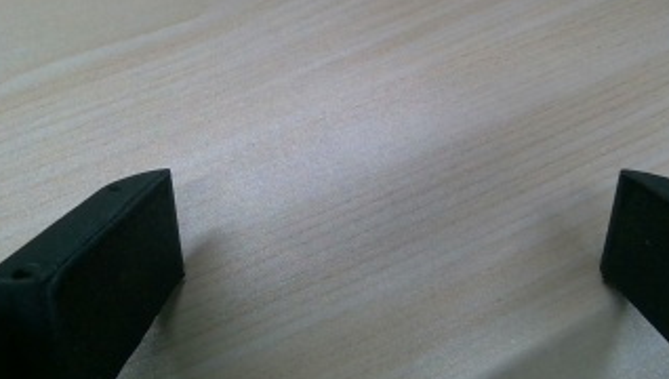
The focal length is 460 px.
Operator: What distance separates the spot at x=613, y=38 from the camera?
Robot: About 10.3 centimetres.
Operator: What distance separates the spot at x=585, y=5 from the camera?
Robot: About 10.7 centimetres.
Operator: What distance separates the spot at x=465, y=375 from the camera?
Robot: About 7.6 centimetres.
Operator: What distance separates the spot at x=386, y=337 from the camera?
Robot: About 7.9 centimetres.
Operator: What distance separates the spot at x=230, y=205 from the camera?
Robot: About 9.0 centimetres.
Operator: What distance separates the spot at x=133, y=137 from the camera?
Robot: About 9.6 centimetres.
